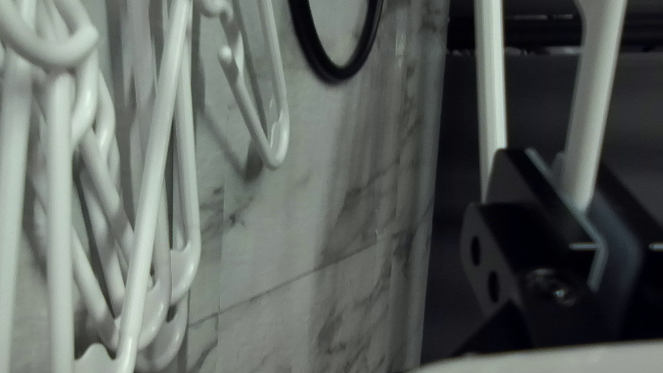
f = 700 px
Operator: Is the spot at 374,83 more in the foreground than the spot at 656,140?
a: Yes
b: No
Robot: a: Yes
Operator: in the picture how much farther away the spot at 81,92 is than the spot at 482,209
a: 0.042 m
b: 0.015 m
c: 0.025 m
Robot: a: 0.042 m
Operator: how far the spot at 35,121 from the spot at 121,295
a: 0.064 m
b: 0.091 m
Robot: a: 0.064 m
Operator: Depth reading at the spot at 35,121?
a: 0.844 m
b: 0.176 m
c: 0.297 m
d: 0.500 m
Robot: b: 0.176 m
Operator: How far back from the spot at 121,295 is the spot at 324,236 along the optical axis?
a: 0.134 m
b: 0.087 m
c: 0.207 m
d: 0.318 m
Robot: c: 0.207 m
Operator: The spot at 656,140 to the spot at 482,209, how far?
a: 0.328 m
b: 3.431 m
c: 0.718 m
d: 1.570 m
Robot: c: 0.718 m
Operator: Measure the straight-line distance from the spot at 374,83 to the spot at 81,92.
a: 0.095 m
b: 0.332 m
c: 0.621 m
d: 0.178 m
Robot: b: 0.332 m
